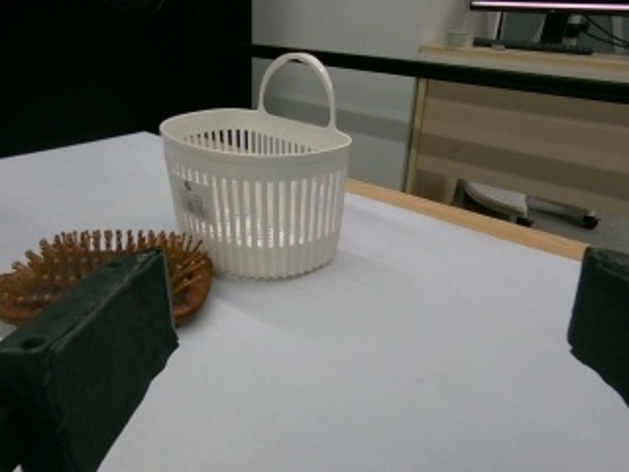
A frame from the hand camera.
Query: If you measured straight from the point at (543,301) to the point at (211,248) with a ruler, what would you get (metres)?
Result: I get 0.253 m.
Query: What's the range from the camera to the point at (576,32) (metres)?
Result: Its depth is about 1.597 m.
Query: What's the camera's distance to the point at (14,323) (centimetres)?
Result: 25.6 cm, roughly.
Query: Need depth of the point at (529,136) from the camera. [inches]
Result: Approximately 50.8 in.
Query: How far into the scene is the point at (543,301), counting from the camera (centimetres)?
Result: Maybe 31.3 cm.
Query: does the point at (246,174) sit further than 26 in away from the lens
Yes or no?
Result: No.
